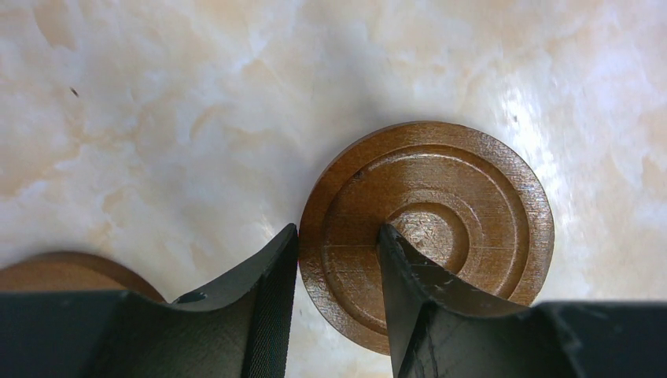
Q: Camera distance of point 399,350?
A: 9.6 cm from the camera.
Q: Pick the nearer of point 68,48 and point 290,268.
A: Point 290,268, by the look of it.
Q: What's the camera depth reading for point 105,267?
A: Somewhere near 15.9 cm.
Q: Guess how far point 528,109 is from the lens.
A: Looks like 14.2 cm.
